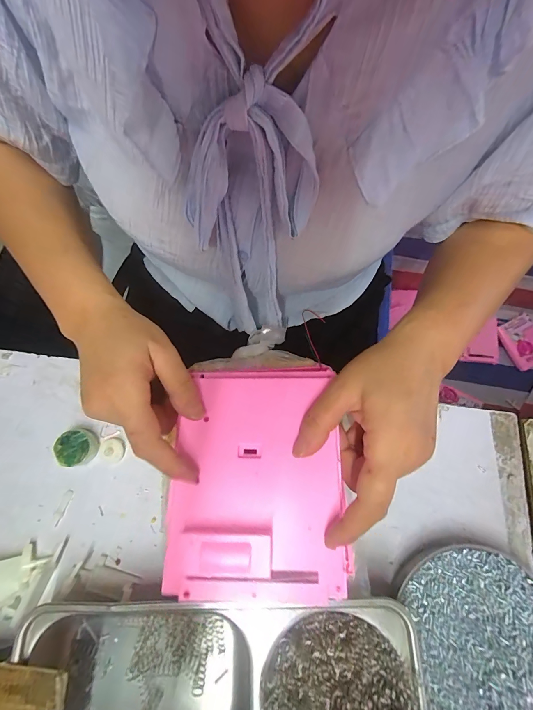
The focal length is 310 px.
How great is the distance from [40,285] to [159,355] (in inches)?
5.14

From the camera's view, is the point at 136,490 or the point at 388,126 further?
the point at 136,490

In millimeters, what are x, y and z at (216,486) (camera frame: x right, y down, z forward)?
(-36, 94, 220)

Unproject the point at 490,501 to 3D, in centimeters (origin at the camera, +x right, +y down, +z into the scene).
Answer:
(21.0, 13.7, 28.7)

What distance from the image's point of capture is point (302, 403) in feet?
0.78

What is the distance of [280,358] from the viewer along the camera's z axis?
298 millimetres

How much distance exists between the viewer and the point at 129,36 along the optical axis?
139mm

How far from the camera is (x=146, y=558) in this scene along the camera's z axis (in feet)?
0.88

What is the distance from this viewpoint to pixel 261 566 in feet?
0.63

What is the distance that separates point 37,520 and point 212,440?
0.19m

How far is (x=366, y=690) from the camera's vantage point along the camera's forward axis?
0.665ft

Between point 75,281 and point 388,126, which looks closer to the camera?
point 388,126

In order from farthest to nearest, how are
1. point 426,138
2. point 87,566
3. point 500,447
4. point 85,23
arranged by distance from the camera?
point 500,447 > point 87,566 > point 426,138 > point 85,23

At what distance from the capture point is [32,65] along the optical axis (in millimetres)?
180

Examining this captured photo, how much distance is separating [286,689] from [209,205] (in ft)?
1.06

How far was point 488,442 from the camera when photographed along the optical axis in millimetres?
303

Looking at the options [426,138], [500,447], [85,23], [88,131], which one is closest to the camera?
[85,23]

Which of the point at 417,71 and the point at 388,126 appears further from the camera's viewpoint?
the point at 388,126

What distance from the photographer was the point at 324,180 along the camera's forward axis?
203 millimetres

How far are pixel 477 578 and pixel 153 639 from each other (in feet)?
0.87

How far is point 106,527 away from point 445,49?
0.40m

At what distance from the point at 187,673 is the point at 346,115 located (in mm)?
402

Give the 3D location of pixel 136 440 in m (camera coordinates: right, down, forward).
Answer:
(-0.083, 0.055, 0.198)
